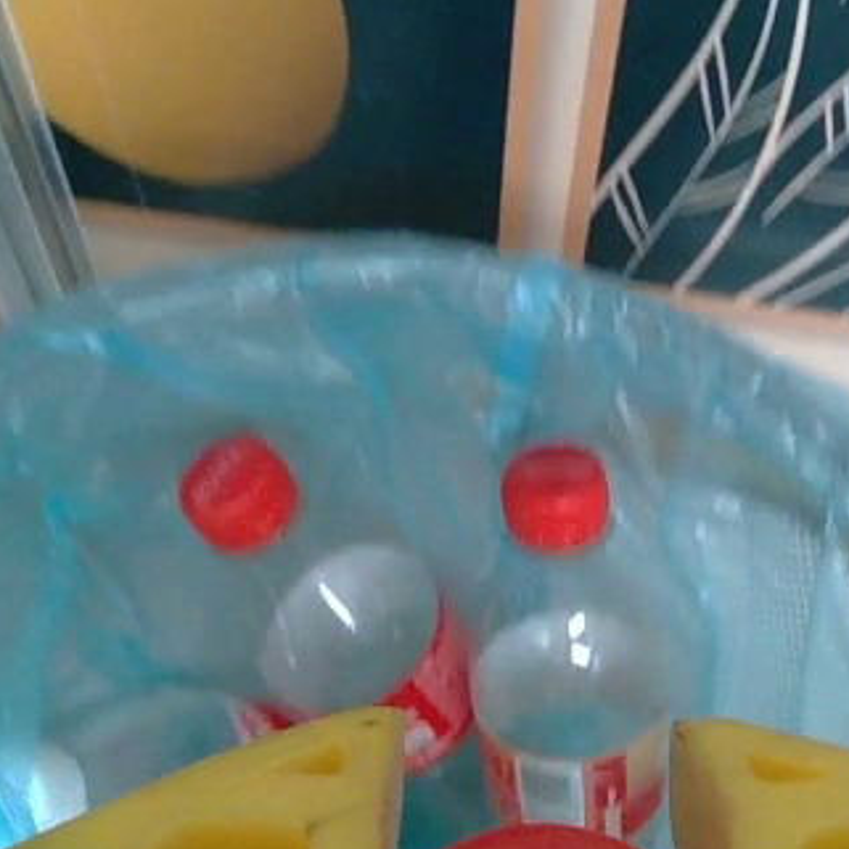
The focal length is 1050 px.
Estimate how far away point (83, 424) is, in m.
0.259
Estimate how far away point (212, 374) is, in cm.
27.5
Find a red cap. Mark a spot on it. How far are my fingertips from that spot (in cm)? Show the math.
Where the fingertips would meet: at (510, 762), depth ≈ 9.4 cm
Red cap: at (239, 487), depth ≈ 28.3 cm
Ahead = object depth − fingertip depth = 28.3 − 9.4 = 18.9 cm
Right of the fingertips ≈ -7.0 cm
Down from the fingertips ≈ -0.5 cm
Distance = √(ahead² + right² + down²) = √(18.9² + (-7.0)² + (-0.5)²) = 20.2 cm
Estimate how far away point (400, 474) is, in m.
0.316
